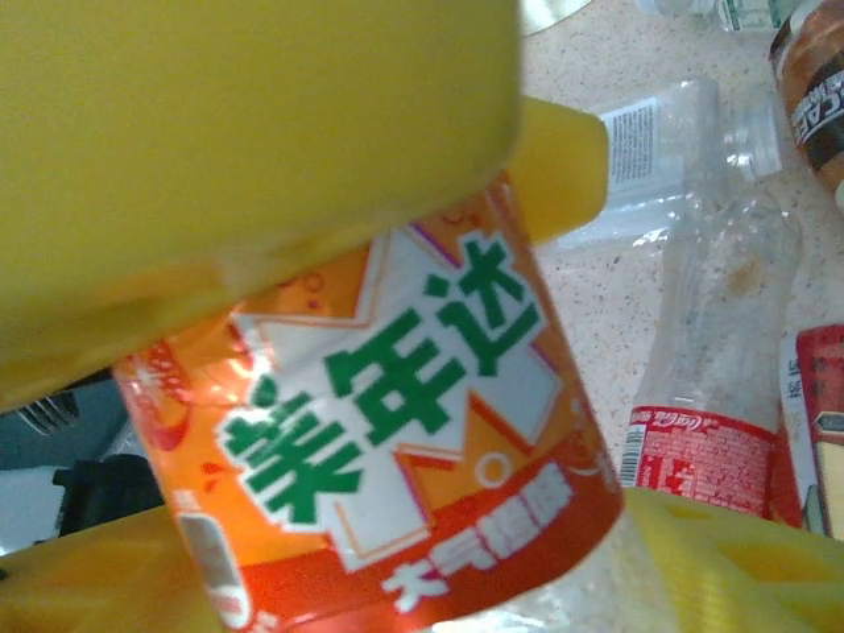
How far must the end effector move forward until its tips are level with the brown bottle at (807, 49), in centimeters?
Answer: The brown bottle at (807, 49): 22.4 centimeters.
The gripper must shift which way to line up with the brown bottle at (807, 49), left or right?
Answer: Right!
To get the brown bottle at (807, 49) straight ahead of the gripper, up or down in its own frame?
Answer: It's up in the gripper's frame.
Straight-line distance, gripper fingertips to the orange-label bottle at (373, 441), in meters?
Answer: Around 0.040 meters to the orange-label bottle at (373, 441).
